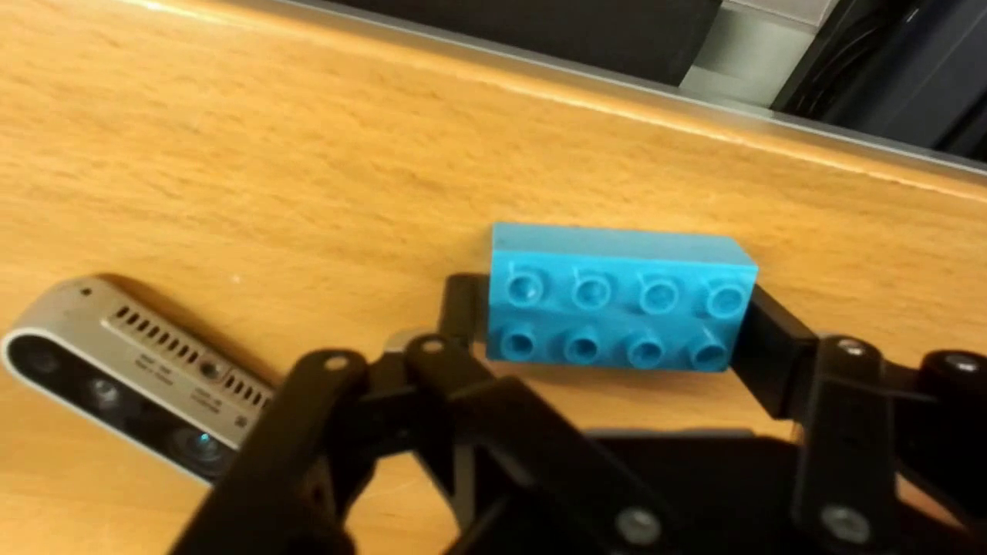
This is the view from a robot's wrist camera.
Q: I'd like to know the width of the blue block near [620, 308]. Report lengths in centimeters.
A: 3.7
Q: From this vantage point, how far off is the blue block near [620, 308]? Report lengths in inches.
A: 5.7
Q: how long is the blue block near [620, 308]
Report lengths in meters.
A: 0.065
